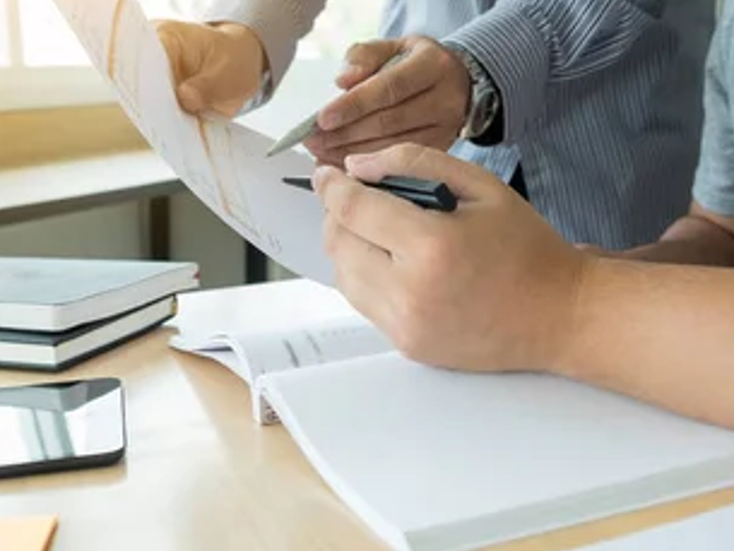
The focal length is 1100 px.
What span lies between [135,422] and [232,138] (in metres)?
0.27

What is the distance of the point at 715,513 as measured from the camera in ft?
1.68

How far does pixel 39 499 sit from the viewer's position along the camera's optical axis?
1.84 ft

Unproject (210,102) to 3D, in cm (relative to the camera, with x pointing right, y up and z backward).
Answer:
(-13, 14, -92)

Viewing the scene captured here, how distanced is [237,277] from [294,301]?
4.99 feet

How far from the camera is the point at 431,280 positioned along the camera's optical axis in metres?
0.64

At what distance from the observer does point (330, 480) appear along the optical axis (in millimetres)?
556

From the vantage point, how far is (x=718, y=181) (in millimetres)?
1145

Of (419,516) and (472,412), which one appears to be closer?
(419,516)

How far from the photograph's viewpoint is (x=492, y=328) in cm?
64

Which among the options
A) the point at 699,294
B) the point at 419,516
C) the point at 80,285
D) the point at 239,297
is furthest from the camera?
the point at 239,297

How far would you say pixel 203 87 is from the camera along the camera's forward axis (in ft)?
2.98

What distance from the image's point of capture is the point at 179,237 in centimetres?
237

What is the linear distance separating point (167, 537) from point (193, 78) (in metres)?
0.49

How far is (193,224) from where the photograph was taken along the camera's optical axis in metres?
2.38

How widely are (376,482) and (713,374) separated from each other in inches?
7.7

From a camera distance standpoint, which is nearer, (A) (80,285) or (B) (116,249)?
(A) (80,285)

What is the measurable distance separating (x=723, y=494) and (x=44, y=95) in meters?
1.93

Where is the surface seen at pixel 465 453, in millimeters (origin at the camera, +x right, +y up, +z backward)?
(51, -92, -566)

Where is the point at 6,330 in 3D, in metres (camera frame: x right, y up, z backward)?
(-0.26, -0.04, -0.81)

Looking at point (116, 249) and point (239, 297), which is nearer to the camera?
point (239, 297)

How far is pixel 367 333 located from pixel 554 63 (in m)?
0.36

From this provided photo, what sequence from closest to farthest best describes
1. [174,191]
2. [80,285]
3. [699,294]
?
[699,294] < [80,285] < [174,191]
